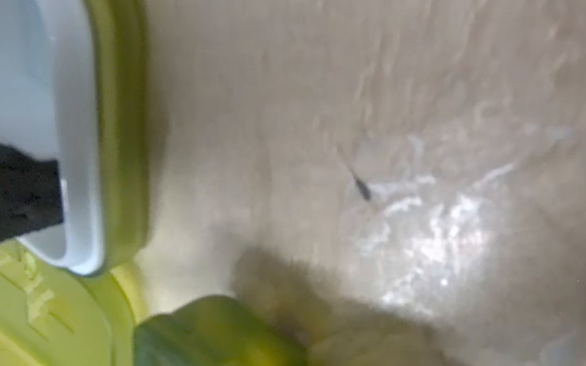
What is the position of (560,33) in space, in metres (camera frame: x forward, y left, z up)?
(0.061, -0.034, 0.018)

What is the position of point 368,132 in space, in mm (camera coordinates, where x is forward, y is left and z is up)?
(85, -13, 8)

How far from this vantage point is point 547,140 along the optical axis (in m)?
0.066

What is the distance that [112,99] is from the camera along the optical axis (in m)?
0.114

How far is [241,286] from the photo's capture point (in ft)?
0.387

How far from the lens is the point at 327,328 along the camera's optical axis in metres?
0.104

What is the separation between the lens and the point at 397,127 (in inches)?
3.18

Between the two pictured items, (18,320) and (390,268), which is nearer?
(390,268)

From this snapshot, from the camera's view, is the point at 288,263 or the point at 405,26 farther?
the point at 288,263

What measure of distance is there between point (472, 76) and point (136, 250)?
0.309 ft

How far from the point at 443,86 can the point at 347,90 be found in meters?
0.017

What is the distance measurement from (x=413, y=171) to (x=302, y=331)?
0.153ft

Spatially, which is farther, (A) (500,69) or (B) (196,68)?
(B) (196,68)

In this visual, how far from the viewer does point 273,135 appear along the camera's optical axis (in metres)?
0.099

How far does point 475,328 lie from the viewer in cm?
8.1

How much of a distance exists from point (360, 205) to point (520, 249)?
30mm

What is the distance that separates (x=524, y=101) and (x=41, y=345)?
0.579 feet

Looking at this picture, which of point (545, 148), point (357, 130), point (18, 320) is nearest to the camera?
point (545, 148)

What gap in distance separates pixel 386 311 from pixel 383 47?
1.75 inches

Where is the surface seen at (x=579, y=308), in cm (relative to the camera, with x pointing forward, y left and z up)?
(6.8, -4.4, -1.8)

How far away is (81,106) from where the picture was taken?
0.112 m

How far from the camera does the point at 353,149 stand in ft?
0.287

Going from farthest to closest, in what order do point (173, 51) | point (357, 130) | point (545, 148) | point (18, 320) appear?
point (18, 320), point (173, 51), point (357, 130), point (545, 148)
